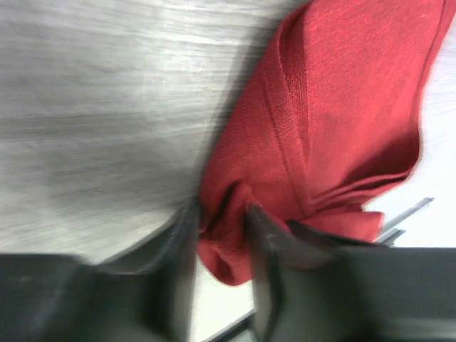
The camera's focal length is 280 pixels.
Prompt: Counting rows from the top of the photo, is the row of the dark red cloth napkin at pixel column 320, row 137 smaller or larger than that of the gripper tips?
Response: The row number is smaller for the dark red cloth napkin at pixel column 320, row 137.

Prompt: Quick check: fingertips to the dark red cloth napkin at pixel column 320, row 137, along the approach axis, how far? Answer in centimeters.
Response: That'd be 5.9cm.

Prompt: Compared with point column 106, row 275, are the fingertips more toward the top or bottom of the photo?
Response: The fingertips are nearer the top of the photo than point column 106, row 275.

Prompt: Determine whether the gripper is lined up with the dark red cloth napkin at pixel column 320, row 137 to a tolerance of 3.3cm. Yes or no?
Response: No

